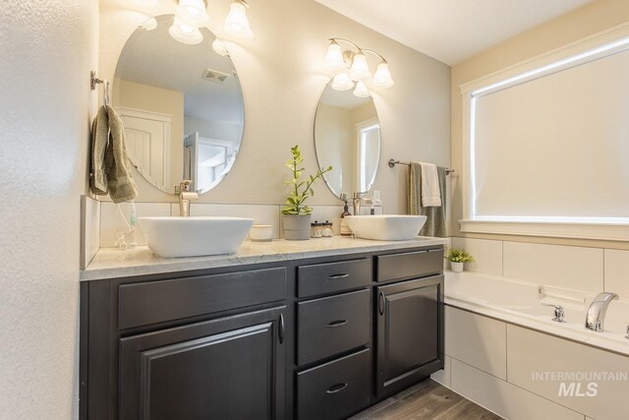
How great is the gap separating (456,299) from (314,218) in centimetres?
107

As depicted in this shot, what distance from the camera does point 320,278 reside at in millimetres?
1344

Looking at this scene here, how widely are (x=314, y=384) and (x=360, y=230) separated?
2.88 ft

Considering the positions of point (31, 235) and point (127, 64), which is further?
point (127, 64)

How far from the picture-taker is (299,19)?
197 cm

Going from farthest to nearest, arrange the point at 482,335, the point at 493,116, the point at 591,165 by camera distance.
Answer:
the point at 493,116, the point at 591,165, the point at 482,335

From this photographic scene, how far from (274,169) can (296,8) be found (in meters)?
1.10

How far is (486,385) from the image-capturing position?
170 centimetres

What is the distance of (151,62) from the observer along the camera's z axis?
1.50 m

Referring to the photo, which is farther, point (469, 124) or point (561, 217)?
point (469, 124)

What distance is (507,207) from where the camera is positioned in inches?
99.0

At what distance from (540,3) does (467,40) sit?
52 cm

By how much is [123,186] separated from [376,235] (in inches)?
50.4

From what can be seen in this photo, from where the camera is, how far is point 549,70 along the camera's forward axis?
2262mm

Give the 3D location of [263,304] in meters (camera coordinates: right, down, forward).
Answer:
(-0.20, 0.38, 1.19)

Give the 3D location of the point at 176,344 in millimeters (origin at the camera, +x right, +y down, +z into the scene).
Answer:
(-472, 460, 1011)

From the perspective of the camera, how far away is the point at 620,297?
1.89 metres

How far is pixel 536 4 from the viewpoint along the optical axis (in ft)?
6.71

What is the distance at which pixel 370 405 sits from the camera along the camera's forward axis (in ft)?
5.08

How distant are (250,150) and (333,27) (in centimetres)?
115

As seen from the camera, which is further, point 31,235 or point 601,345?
point 601,345

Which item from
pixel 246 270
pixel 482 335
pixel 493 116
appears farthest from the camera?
pixel 493 116

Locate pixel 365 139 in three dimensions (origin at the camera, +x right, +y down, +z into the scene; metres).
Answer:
(0.39, -0.55, 2.29)
